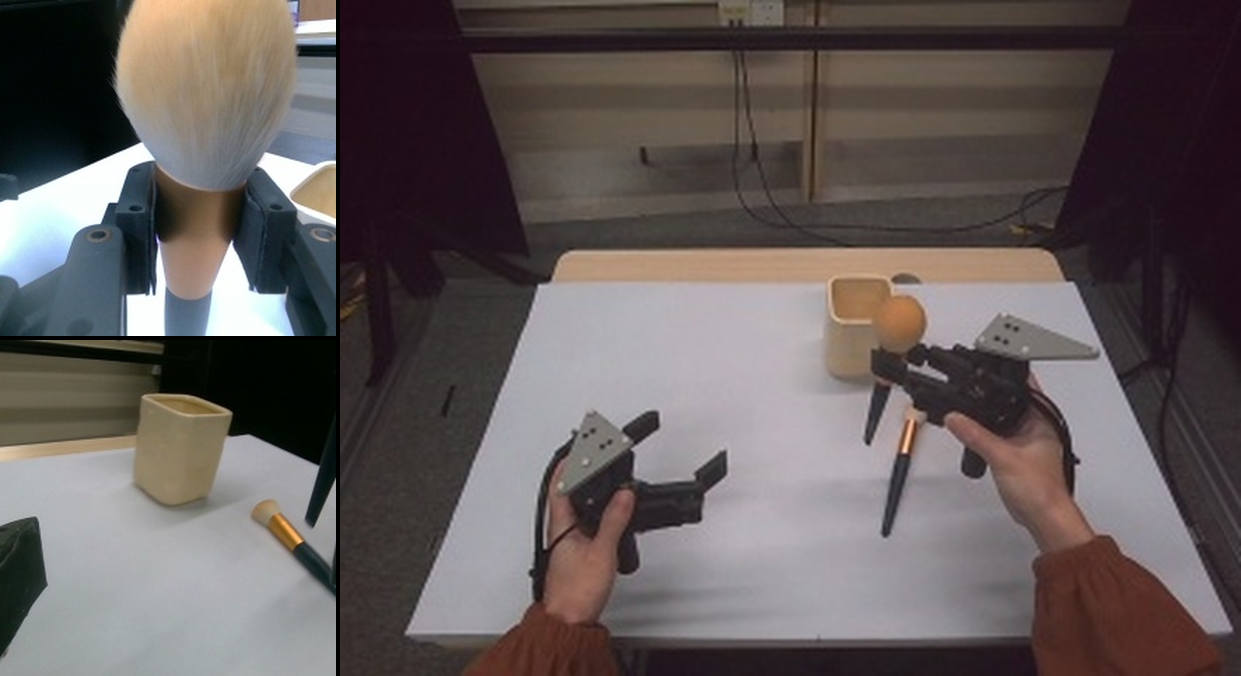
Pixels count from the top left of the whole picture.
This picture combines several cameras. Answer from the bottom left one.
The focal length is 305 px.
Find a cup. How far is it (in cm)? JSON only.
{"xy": [180, 447], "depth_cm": 30.7}
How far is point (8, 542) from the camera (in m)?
0.075
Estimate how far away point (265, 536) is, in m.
0.332
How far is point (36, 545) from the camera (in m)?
0.087
